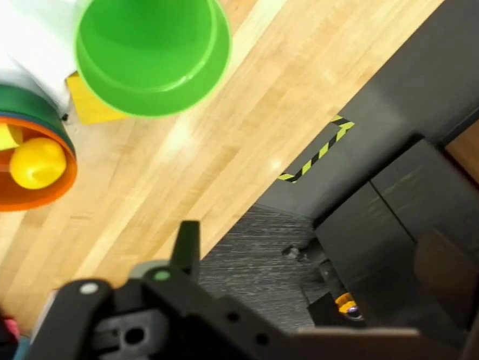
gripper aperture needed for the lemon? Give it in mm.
52 mm.
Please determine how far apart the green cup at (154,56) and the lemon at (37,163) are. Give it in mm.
166 mm.
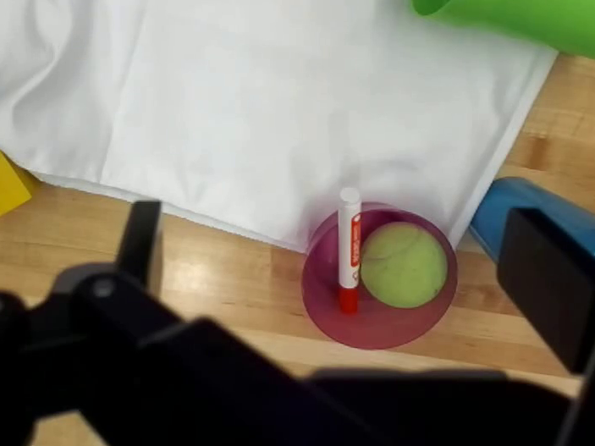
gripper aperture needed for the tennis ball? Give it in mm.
63 mm.
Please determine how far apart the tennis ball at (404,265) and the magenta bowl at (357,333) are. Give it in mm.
75 mm.
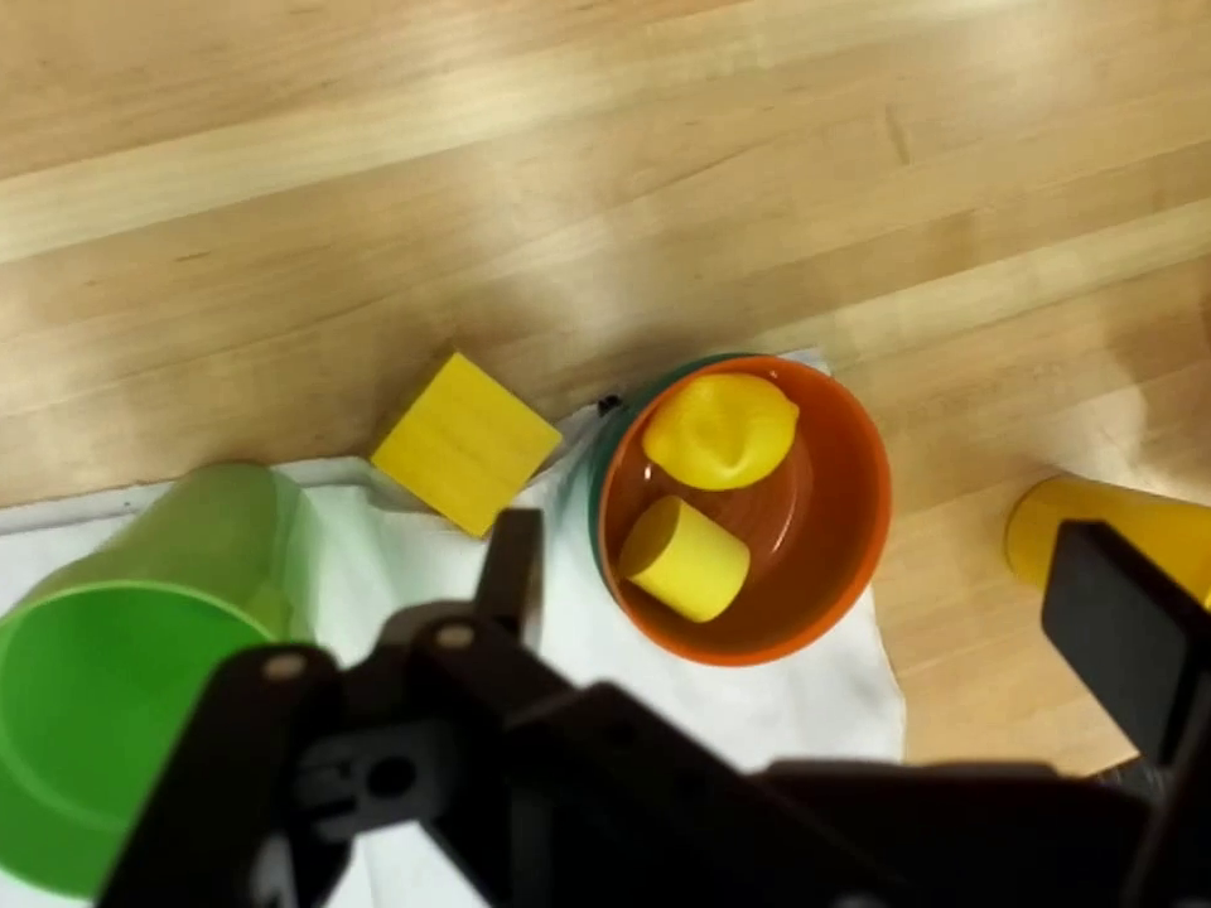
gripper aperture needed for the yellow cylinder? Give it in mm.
50 mm.
